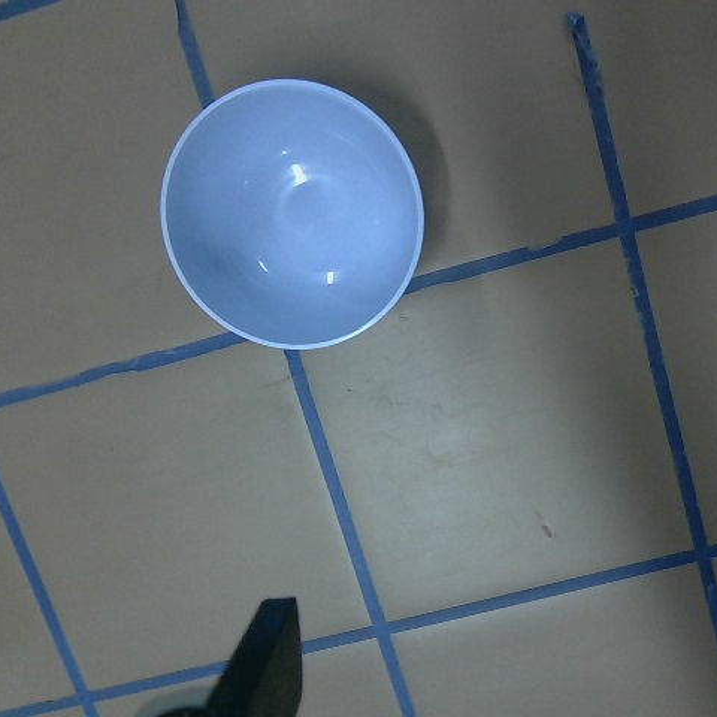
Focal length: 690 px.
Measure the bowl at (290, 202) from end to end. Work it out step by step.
Actual size: about 15.0 cm
Endpoints: (292, 79), (292, 348)
Apparent size = 348 - 79 = 269 px
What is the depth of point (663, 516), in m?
0.494
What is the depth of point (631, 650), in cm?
51.3
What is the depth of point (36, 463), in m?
0.500
